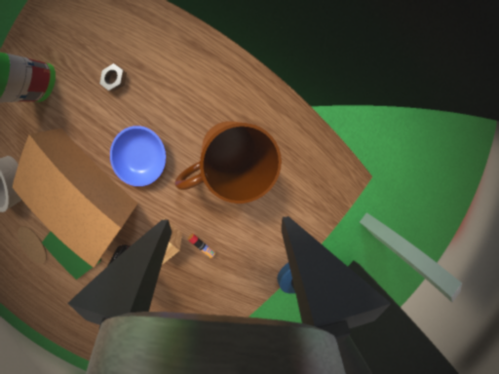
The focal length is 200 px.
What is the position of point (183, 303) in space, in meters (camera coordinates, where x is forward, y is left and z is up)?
(0.360, 0.136, -0.241)

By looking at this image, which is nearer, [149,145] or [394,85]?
[149,145]

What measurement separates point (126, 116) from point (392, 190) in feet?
6.255

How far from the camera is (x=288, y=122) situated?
285 mm

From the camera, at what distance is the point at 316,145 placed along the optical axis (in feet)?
1.005

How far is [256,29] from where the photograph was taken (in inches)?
19.34

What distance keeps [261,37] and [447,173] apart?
8.859ft

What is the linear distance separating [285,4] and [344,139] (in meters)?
1.068

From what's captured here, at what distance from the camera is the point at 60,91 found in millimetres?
190

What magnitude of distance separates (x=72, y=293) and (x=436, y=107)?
2.925 feet

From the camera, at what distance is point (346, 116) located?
1.180 meters

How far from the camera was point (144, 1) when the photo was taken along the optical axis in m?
0.178

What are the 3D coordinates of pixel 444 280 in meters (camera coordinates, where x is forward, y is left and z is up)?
(0.691, -1.117, -0.537)

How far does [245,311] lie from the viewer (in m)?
0.403

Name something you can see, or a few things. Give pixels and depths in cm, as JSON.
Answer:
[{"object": "tile", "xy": [66, 256], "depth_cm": 26.5}, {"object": "battery", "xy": [201, 245], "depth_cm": 30.7}, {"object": "box", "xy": [71, 194], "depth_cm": 17.7}, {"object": "bowl", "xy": [137, 156], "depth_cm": 25.2}, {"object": "nut", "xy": [107, 77], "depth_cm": 20.2}, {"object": "mug", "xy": [235, 163], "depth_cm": 28.5}]

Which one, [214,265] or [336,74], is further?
[336,74]

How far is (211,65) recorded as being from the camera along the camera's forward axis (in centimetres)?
23.7

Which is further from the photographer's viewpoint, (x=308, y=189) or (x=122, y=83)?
(x=308, y=189)
